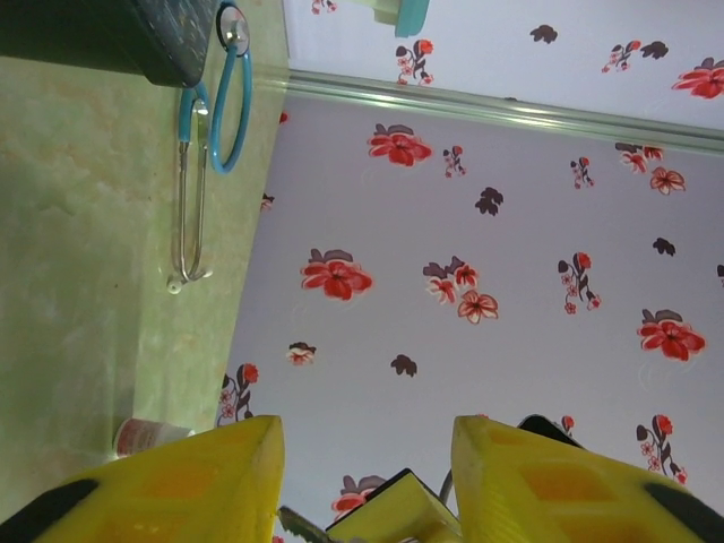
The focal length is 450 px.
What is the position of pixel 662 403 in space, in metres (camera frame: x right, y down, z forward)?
(0.488, 0.215, 0.715)

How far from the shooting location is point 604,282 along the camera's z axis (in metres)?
0.772

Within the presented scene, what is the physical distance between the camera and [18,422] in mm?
221

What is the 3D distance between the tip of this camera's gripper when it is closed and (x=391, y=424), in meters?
0.625

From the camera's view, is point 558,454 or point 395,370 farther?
point 395,370

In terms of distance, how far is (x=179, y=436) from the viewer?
0.325 m

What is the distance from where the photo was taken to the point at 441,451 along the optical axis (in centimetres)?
67.7

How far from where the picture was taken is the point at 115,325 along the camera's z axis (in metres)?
0.304

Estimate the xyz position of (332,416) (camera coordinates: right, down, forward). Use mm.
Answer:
(-46, 223, 680)

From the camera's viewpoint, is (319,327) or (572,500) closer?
(572,500)

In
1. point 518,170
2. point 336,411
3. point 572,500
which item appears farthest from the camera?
point 518,170

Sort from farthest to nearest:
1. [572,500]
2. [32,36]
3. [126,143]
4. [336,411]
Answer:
[336,411] > [126,143] > [32,36] > [572,500]

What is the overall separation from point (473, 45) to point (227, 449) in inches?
31.06

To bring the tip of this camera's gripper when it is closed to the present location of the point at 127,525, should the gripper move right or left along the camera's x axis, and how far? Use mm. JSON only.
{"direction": "left", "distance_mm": 32}

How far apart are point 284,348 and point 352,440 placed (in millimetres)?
175

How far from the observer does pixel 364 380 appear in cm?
69.9

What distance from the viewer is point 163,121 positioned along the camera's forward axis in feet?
1.090

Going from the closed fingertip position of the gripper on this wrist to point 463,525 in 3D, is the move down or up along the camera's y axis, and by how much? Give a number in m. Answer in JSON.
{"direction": "down", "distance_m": 0.020}

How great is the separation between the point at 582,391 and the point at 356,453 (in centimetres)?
37.5

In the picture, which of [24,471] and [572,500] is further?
[24,471]

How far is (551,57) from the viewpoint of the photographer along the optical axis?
2.379ft

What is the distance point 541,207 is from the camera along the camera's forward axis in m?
0.806

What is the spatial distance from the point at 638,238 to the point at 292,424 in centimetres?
68.5

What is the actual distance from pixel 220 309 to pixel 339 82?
50.2cm

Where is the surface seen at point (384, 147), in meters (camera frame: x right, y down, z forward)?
(0.041, -0.228, 0.822)

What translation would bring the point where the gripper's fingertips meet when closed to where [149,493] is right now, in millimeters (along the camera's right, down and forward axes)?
(-33, 3, -30)

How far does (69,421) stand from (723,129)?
1.093 meters
